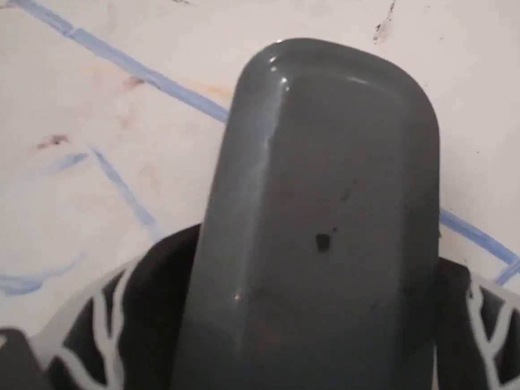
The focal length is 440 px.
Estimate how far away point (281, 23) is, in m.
0.14
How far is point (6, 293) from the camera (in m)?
0.10
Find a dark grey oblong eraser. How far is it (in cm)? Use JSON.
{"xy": [301, 379], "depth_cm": 8.5}
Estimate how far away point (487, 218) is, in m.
0.14
